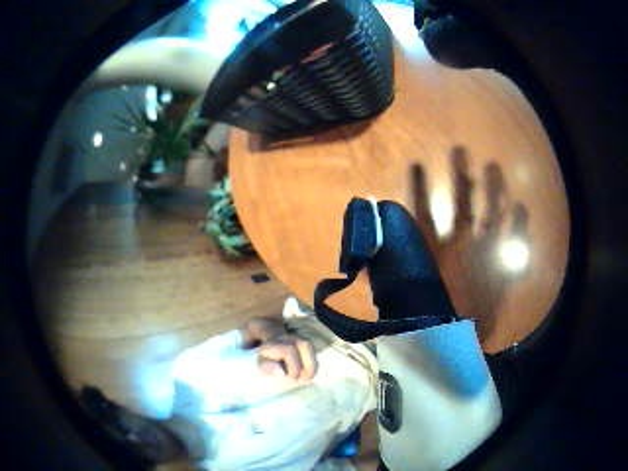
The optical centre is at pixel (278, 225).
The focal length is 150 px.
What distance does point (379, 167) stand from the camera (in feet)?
0.384

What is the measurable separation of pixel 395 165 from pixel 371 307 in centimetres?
13.1

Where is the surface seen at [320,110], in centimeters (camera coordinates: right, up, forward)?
(4.3, 11.9, 13.1)

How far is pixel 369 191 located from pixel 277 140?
0.175m

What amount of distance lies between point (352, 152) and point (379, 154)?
29 millimetres

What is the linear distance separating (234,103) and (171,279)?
31.83 inches

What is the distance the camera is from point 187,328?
0.441 meters

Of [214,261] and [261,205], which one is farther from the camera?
[214,261]

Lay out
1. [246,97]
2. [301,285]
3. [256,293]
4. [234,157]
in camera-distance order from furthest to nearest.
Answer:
[256,293]
[234,157]
[246,97]
[301,285]

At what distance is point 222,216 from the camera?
37.20 inches

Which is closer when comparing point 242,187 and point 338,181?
point 338,181

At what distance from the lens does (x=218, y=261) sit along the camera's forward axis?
0.920 m

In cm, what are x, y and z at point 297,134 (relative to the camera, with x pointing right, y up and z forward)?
(2.6, 13.1, 19.8)

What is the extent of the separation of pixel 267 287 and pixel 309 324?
49.1cm

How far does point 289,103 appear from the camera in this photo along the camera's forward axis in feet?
0.420

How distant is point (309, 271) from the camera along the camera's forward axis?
0.173 meters

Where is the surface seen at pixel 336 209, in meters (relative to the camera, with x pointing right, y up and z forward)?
(0.059, 0.017, 0.151)

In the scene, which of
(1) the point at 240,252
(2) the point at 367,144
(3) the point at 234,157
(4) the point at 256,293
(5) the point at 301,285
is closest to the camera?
(2) the point at 367,144

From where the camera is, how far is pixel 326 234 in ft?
0.520

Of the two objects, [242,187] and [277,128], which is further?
[242,187]

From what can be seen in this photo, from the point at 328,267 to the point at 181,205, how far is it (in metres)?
2.074

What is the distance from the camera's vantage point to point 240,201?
319 millimetres

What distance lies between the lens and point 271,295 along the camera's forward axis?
761 mm
